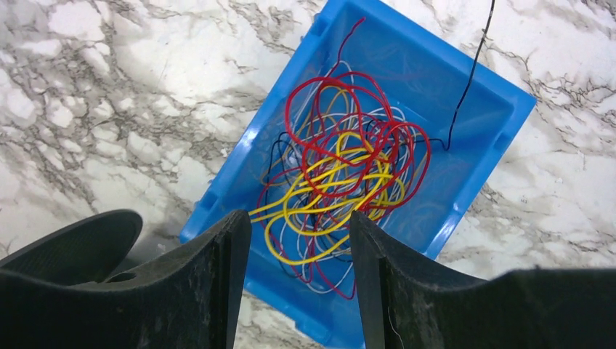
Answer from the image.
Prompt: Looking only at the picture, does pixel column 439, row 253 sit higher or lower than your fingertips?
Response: Lower.

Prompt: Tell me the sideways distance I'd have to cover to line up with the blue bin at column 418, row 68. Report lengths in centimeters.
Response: Right 8.6 cm.

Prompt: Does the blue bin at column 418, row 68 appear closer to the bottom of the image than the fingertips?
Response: No.

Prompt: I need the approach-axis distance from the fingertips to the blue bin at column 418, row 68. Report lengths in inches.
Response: 5.1 in.

